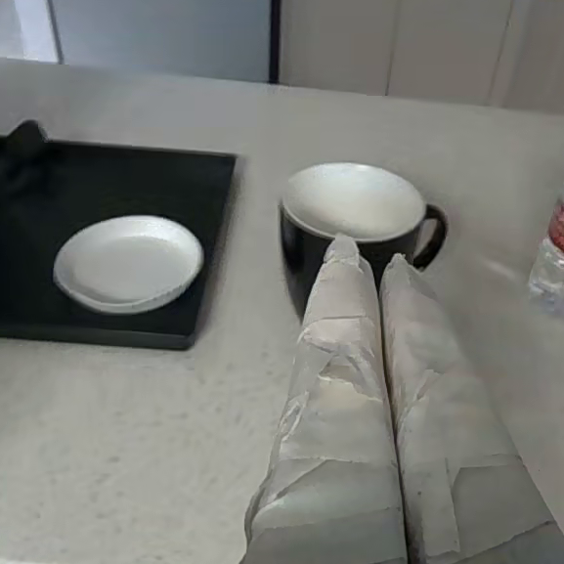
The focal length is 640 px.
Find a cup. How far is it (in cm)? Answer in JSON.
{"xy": [356, 201], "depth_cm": 41.6}
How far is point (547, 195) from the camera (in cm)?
58.2
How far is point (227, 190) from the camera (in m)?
0.542
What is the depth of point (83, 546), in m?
0.317
